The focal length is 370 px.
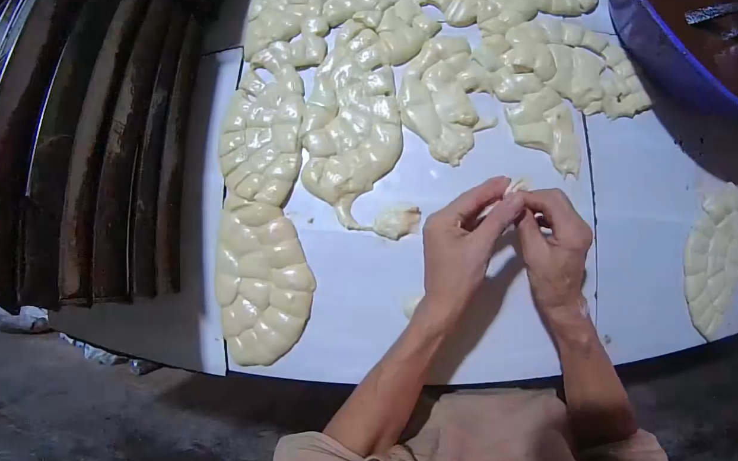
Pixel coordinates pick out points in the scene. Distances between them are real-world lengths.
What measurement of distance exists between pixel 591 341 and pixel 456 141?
0.283 m

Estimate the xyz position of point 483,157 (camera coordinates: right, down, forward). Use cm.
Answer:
(14.4, -9.3, 44.0)

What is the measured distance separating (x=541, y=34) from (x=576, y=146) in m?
0.174

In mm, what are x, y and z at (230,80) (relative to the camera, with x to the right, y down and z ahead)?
(-218, -223, 495)

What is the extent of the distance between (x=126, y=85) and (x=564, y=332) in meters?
0.580

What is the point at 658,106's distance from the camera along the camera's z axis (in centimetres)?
38.1

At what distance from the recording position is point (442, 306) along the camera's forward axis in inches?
12.39

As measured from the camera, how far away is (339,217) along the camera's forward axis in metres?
0.452

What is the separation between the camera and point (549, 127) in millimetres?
412

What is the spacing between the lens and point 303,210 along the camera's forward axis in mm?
462

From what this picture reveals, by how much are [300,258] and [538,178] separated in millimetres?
319

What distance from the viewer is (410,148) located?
1.474 ft

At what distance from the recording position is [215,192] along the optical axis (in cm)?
48.0

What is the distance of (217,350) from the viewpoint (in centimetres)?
46.4

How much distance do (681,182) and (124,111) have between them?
77.2cm

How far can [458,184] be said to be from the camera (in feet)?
1.446

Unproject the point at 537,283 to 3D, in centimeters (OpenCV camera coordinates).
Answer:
(15.9, 5.2, 32.0)

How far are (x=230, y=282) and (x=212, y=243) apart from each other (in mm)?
61
